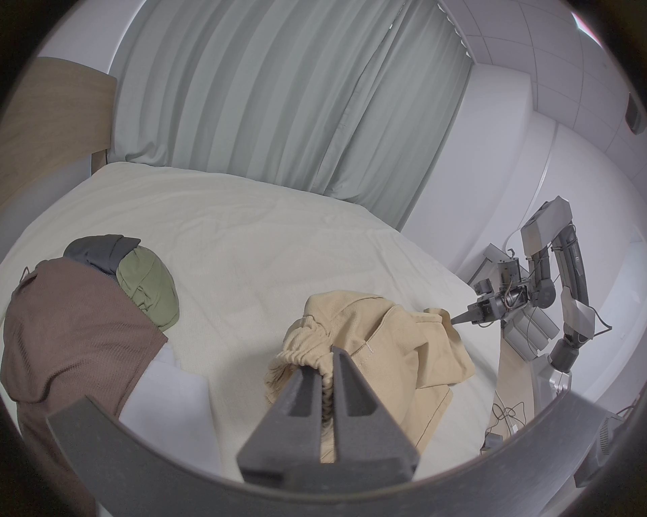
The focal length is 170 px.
Pixel x=177, y=161 sits 725 millimeters from the camera.
The 3D distance between pixel x=217, y=247 and pixel x=376, y=117 comes to 1478 millimeters.
The camera depth at pixel x=366, y=150 is 1264 millimeters.
Of pixel x=224, y=352 and pixel x=217, y=247, the lower depth value goes to pixel x=224, y=352.
Pixel x=229, y=362 sits 186 millimeters from the camera.
The distance separating pixel x=177, y=161 and pixel x=429, y=130 is roughly 2161 millimeters.
In the comparison between pixel x=429, y=130 and pixel x=376, y=117, the closer to the camera is pixel x=376, y=117.
Straight-line distance, pixel x=366, y=150 to pixel x=224, y=352: 1546 millimeters.
